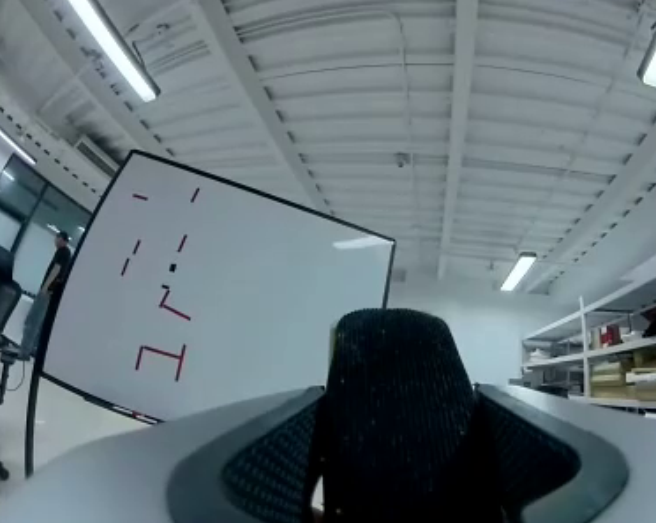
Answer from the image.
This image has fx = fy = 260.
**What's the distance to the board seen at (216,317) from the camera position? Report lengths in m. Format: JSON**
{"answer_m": 0.93}

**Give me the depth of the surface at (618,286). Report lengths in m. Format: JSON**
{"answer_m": 2.35}

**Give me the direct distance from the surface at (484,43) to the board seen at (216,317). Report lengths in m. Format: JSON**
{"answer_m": 2.01}

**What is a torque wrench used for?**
A torque wrench is used to tighten a nut or bolt to a specific torque.

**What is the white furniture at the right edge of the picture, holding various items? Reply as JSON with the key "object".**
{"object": "shelving unit"}

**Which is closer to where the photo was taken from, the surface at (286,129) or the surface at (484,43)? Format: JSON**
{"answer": "surface at (484,43)"}

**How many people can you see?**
I can see one person.

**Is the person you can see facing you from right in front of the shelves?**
No, they're on the far left.

